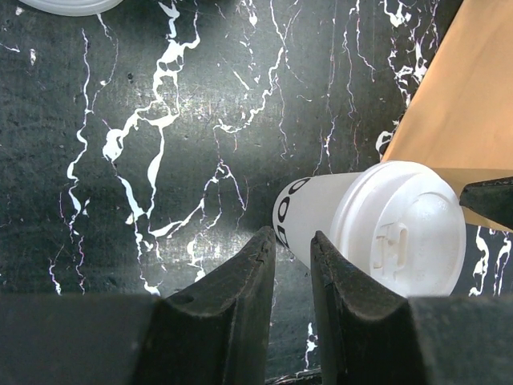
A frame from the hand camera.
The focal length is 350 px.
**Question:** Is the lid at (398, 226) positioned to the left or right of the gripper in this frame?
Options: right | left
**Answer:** right

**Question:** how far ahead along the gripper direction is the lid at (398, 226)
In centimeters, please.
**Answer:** 1.3 centimeters

